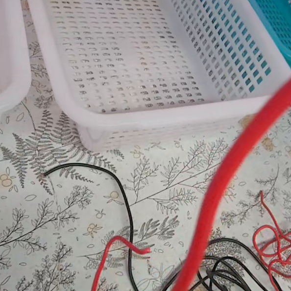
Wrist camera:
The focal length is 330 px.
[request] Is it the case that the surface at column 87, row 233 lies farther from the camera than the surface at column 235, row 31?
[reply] no
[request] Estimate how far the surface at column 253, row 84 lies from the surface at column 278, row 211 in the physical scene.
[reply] 15.1 cm
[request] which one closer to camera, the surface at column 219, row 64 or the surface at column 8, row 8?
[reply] the surface at column 8, row 8
